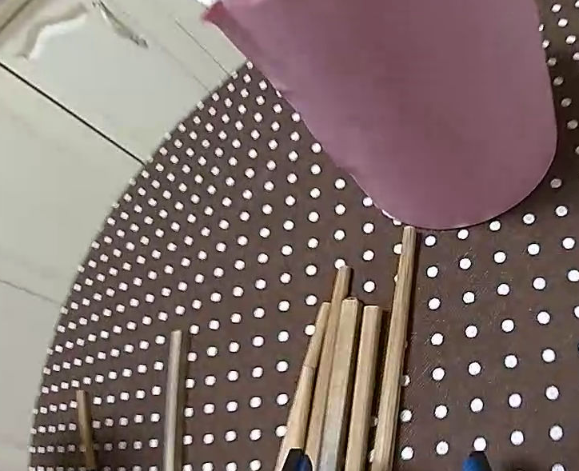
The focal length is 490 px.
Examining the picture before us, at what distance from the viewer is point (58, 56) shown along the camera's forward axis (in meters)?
0.91

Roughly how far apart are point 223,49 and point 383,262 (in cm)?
76.5

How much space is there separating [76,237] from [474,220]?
1.15 m

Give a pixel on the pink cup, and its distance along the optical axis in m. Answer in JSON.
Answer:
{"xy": [409, 85], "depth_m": 0.111}

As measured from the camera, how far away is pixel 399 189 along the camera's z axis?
155mm

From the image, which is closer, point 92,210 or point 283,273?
point 283,273

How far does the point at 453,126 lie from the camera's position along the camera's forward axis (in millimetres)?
124

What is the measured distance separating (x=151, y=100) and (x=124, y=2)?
29.7 cm

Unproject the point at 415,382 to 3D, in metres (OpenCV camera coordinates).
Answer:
(0.040, 0.046, 0.148)

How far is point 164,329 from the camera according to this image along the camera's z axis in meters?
0.22

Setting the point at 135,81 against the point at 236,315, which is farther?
the point at 135,81

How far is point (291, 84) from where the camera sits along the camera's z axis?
123mm

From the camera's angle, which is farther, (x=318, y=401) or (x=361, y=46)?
(x=318, y=401)

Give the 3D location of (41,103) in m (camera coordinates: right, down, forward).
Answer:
(-0.596, -0.338, 1.050)

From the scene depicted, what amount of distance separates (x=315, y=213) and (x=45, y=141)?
107.7 cm

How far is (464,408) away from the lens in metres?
0.14

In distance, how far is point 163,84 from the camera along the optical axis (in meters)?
0.96

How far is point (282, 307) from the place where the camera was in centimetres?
19.0
